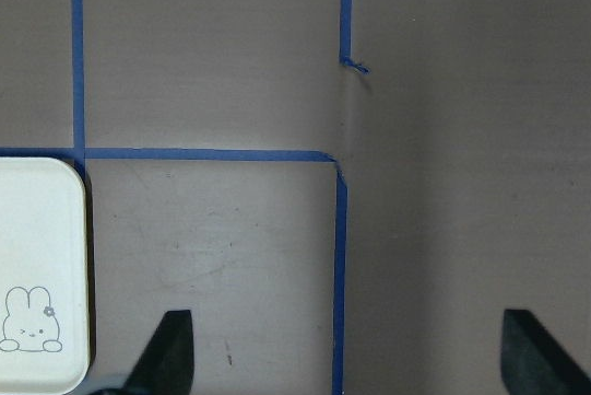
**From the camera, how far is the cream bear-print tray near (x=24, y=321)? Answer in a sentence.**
Judging by eye, the cream bear-print tray is 47.0 centimetres from the camera.

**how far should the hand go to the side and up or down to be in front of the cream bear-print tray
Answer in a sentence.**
The gripper is lined up with the cream bear-print tray once it moves 28.2 centimetres to the left and 14.6 centimetres down.

